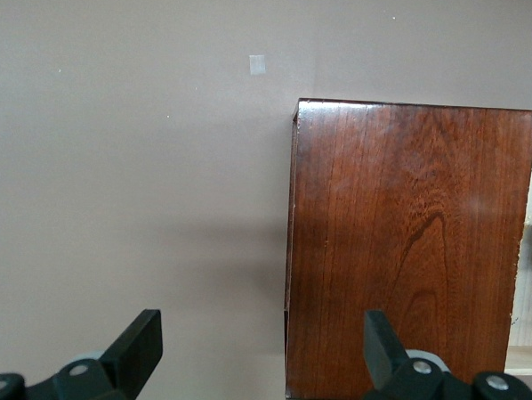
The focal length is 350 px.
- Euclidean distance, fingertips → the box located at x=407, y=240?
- 258 millimeters
